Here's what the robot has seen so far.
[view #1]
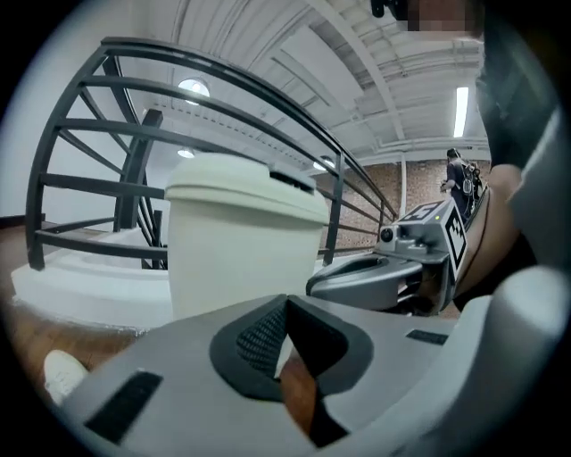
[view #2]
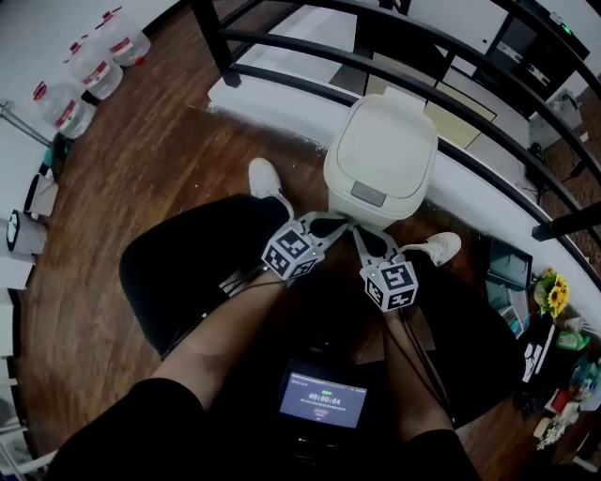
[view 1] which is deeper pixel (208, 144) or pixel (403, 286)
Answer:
pixel (208, 144)
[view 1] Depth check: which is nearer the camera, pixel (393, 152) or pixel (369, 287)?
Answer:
pixel (369, 287)
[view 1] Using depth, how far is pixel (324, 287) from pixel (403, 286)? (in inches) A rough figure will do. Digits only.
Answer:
3
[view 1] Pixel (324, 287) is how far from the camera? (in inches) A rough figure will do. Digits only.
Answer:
4
